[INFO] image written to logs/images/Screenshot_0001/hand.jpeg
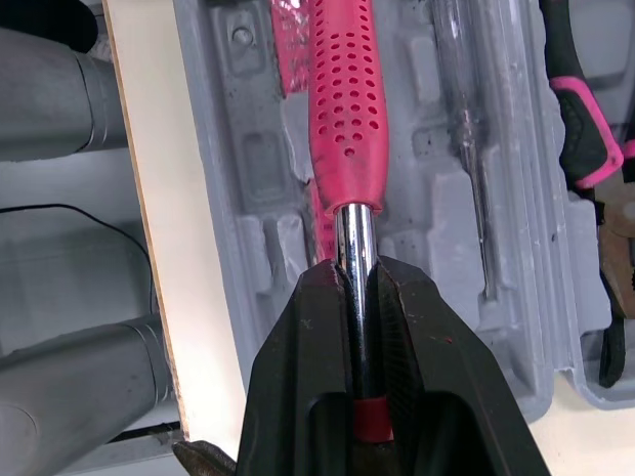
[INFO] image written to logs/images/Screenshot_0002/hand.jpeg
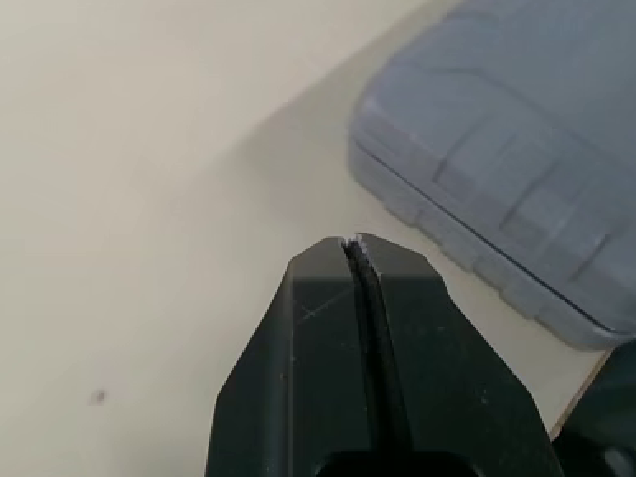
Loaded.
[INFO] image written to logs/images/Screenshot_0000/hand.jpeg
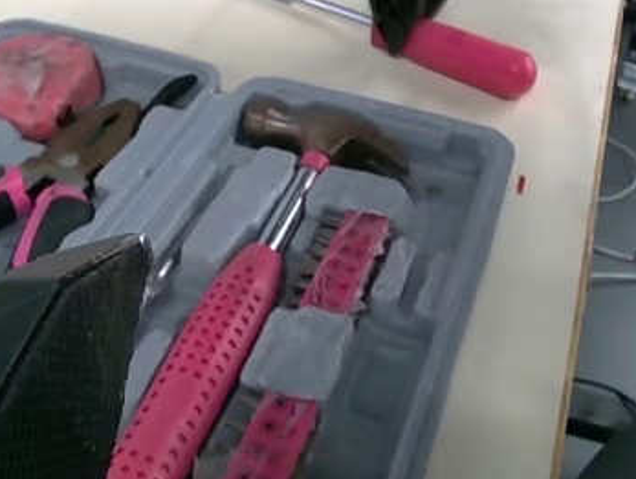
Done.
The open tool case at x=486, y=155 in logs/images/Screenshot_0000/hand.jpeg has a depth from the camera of 291 millimeters.
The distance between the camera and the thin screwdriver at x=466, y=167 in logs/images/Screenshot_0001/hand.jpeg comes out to 156 millimeters.
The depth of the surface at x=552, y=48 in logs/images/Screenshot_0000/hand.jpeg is 372 millimeters.
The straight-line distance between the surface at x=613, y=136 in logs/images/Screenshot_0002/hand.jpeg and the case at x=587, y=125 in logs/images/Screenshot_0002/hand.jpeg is 9 millimeters.
